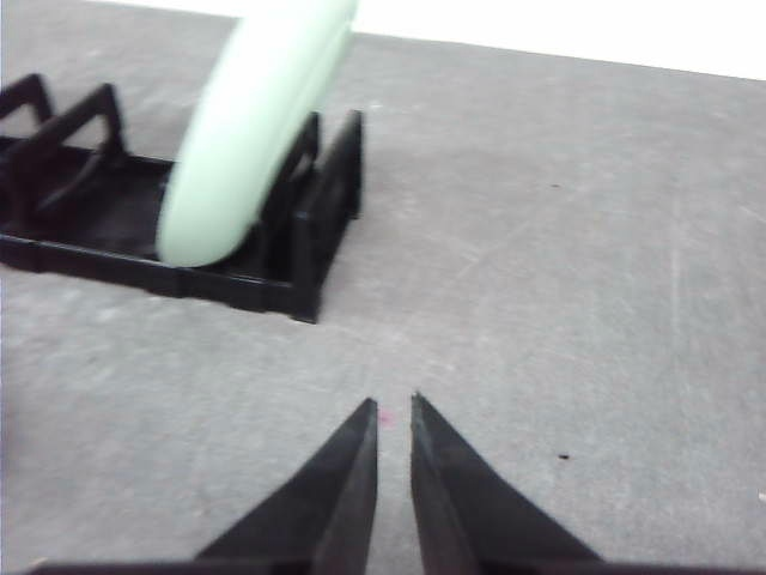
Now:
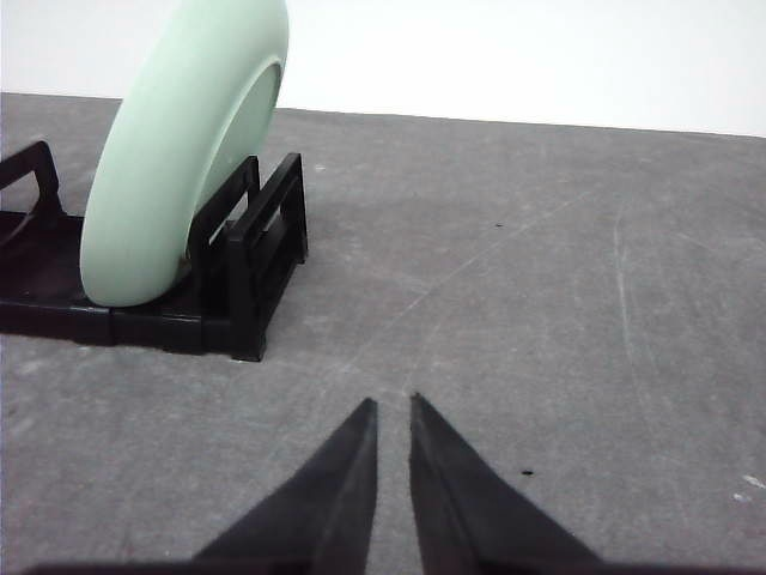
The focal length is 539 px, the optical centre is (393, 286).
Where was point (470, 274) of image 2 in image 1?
[523, 242]
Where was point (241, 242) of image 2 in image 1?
[306, 218]
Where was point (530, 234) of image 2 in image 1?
[588, 198]
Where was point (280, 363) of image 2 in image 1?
[336, 327]
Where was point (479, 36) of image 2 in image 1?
out of view
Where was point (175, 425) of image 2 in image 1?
[241, 383]
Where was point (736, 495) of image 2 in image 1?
[761, 494]
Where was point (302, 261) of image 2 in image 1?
[356, 217]
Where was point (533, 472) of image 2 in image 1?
[569, 456]
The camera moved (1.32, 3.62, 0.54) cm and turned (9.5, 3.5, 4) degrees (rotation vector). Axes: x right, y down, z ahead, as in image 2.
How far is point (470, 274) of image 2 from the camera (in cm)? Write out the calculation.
Same point in image 1: (523, 242)
Lens distortion: small
With the camera's turn undone = (523, 242) rotated by (-9.5, -3.5, -4) degrees = (488, 324)
Disparity in y = 324 - 274 = 50 px
Pixels from centre = 324 - 286 = 38 px
Depth = (focal length * move down - pixels from centre * move ahead) / disparity = (539 * 3.62 - 38 * 0.54) / 50 = (1951.18 - 20.52) / 50 = 1930.66 / 50 = 38.6 cm
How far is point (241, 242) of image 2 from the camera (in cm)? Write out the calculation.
Same point in image 1: (306, 218)
Lens distortion: small
With the camera's turn undone = (306, 218) rotated by (-9.5, -3.5, -4) degrees = (271, 315)
Disparity in y = 315 - 242 = 73 px
Pixels from centre = 315 - 286 = 29 px
Depth = (focal length * move down - pixels from centre * move ahead) / disparity = (539 * 3.62 - 29 * 0.54) / 73 = (1951.18 - 15.66) / 73 = 1935.52 / 73 = 26.5 cm
